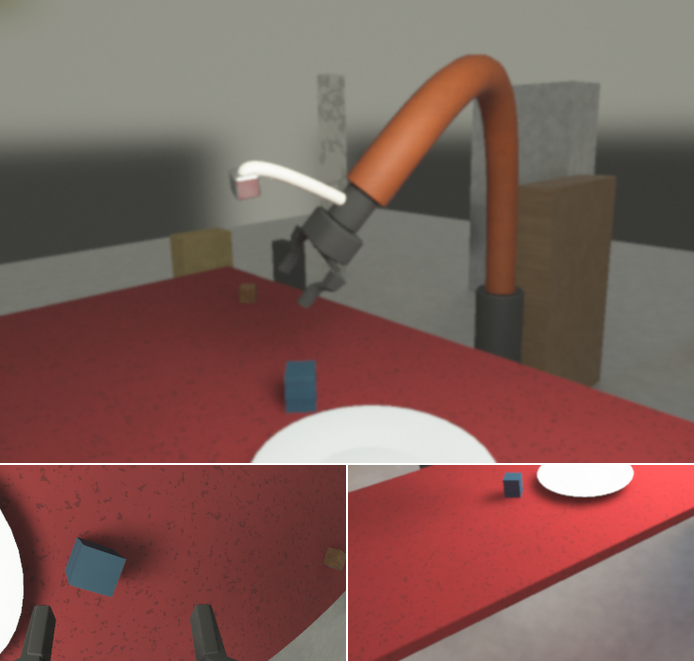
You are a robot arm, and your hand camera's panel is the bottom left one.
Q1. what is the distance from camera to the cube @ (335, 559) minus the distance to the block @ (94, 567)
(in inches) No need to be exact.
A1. Around 8 inches

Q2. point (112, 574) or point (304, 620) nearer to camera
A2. Point (112, 574)

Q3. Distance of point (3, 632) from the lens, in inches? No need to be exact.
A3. Around 9 inches

